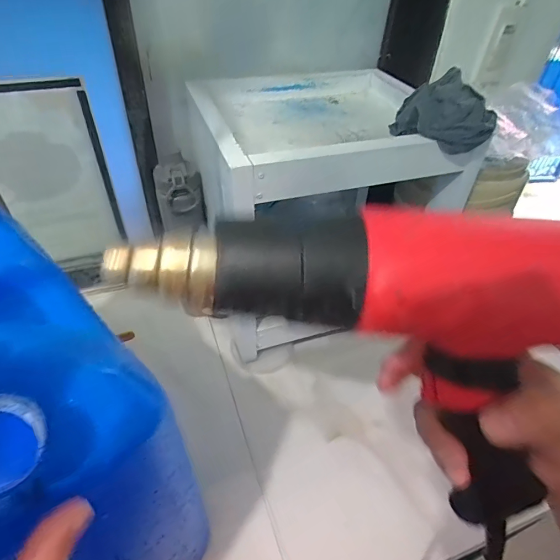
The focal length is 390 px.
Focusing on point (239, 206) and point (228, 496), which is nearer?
point (239, 206)

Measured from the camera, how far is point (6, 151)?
1.882ft

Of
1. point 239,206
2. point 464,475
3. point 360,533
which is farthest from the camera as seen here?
point 360,533

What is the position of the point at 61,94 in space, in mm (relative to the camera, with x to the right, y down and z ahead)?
(-308, -261, 553)

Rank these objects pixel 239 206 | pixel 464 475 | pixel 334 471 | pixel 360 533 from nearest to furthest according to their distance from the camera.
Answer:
pixel 464 475 → pixel 239 206 → pixel 360 533 → pixel 334 471

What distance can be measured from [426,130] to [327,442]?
1.491 feet

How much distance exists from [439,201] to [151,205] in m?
0.483

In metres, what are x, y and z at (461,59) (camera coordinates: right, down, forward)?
(0.340, -0.413, 0.735)

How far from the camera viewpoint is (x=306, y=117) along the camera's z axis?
2.024 feet

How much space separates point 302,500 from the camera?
0.531 m

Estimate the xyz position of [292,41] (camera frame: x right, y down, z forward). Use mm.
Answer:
(21, -399, 658)

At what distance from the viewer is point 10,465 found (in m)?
0.171

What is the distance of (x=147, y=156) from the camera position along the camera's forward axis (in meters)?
0.638

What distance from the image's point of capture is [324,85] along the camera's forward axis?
693mm

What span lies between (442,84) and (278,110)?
0.811 ft

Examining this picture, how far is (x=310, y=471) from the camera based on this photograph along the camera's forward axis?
1.831 feet

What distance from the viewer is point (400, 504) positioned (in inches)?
20.81

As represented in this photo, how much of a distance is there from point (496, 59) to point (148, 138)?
630 mm

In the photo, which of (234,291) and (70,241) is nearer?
(234,291)

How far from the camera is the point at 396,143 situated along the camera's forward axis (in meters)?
0.509

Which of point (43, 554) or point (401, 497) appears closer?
point (43, 554)

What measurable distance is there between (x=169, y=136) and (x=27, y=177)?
229mm

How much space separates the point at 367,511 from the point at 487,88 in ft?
2.466
